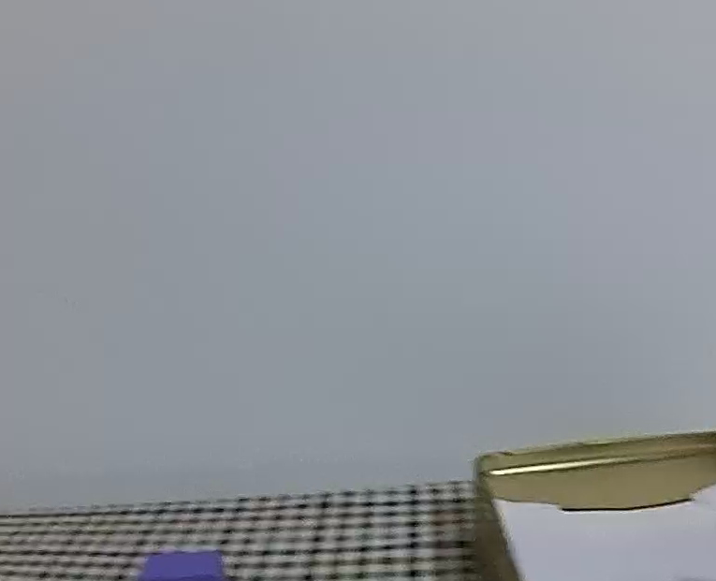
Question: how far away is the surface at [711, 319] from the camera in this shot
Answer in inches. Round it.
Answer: About 14 in

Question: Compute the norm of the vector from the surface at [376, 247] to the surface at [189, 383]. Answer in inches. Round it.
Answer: About 6 in

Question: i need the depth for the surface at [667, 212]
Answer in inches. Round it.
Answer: About 14 in

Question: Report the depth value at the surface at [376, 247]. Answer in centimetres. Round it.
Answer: About 36 cm

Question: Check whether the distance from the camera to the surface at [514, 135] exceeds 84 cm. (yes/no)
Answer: No

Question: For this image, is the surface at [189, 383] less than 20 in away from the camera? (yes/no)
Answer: Yes

